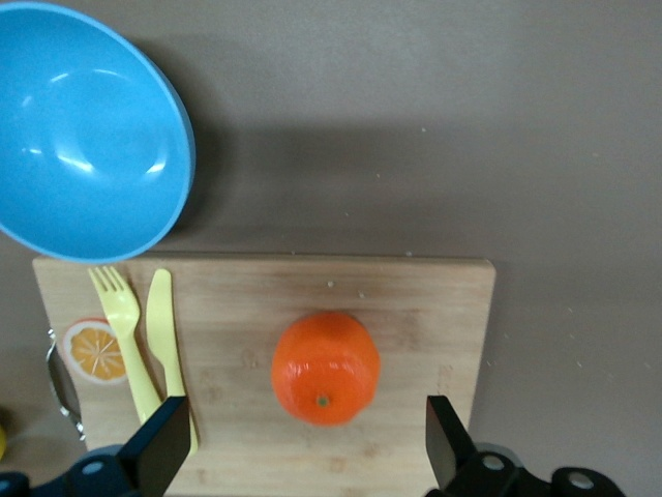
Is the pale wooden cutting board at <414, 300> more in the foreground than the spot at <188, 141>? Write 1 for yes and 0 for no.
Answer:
0
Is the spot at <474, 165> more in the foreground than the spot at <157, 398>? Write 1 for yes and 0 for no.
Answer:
1
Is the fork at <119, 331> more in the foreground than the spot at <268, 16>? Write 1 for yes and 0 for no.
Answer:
0
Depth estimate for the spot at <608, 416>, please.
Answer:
Roughly 34 centimetres.
